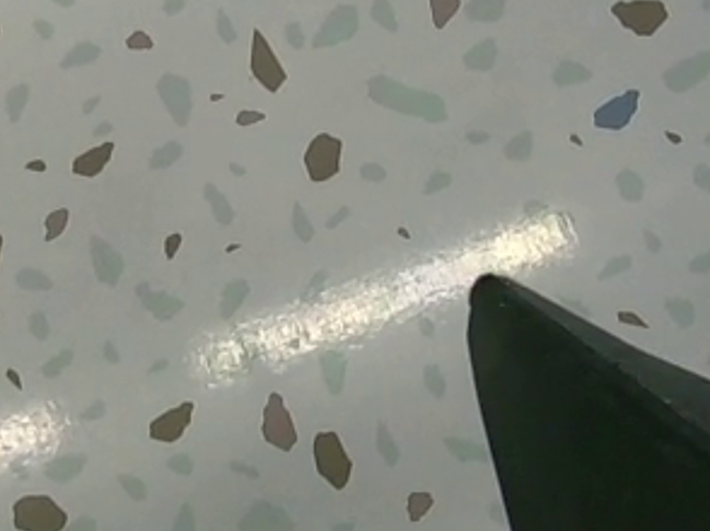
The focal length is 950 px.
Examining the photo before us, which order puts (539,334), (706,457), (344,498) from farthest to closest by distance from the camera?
(344,498)
(539,334)
(706,457)

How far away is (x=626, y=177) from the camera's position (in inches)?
14.37

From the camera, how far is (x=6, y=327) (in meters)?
0.361

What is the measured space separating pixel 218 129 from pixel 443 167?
3.45 inches

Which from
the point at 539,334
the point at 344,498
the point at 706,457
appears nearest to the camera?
the point at 706,457

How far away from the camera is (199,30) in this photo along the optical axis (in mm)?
373

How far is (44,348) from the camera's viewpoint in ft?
1.182

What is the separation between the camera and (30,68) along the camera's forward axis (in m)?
0.373

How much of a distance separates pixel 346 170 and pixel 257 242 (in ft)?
0.144

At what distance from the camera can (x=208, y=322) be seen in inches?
14.21

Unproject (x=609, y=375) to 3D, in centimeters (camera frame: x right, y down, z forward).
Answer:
(2.7, 1.2, 10.9)

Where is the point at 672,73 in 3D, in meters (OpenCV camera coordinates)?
(0.117, -0.072, 0.369)

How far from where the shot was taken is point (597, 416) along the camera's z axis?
0.108 m

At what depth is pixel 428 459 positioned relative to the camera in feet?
1.164

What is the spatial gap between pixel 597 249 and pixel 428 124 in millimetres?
76

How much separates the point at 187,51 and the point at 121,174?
5.6cm

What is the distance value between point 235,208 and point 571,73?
13.7 cm

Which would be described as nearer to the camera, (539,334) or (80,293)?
(539,334)

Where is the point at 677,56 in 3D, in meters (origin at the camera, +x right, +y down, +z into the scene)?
(0.119, -0.079, 0.369)

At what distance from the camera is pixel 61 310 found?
1.187ft

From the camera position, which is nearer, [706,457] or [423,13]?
[706,457]

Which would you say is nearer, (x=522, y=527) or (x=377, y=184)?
(x=522, y=527)

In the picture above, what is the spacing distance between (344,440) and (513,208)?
0.347ft
